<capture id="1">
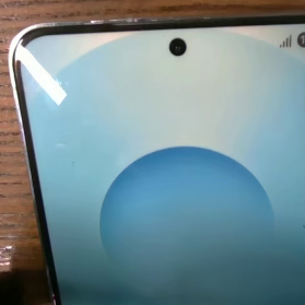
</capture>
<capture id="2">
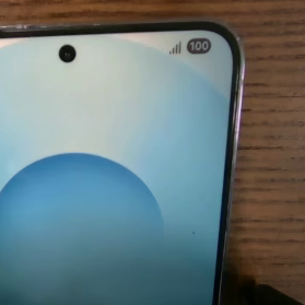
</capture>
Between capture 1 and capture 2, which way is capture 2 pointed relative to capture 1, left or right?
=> right
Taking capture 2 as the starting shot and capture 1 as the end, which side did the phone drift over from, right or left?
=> left
